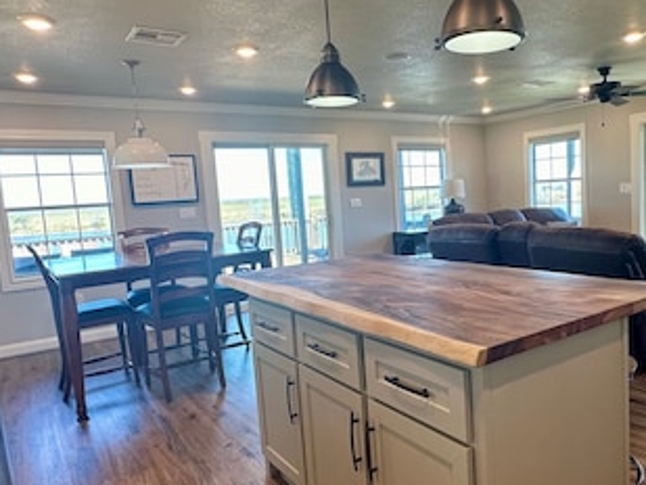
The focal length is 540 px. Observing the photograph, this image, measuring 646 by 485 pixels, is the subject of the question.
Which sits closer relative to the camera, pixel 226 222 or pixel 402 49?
pixel 402 49

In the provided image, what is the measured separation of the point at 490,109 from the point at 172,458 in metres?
6.31

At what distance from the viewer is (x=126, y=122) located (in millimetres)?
5930

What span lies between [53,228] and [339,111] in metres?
3.39

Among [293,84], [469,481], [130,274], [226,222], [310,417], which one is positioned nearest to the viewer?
[469,481]

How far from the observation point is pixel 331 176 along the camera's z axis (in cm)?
703

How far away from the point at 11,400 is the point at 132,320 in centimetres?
96

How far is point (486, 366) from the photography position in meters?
1.27

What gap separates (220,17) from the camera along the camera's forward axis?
3386 mm

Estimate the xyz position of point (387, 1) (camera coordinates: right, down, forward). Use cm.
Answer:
(40, -136, 307)

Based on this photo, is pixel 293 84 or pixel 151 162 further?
pixel 293 84

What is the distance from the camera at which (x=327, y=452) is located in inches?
81.2

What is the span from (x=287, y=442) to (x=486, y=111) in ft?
21.5

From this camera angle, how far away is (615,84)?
457cm

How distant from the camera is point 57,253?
566 centimetres

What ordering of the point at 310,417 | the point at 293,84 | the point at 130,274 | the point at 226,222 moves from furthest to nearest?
the point at 226,222, the point at 293,84, the point at 130,274, the point at 310,417

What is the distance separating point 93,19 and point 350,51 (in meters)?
1.68

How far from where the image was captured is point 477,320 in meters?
1.46

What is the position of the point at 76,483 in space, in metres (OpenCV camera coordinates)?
(-1.16, 1.19, 2.91)

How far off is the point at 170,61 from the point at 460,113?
15.1 feet

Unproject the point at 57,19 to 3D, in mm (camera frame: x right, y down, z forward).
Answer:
(-1450, -1263, 3425)

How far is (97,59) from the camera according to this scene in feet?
14.4

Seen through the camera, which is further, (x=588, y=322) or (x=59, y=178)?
(x=59, y=178)
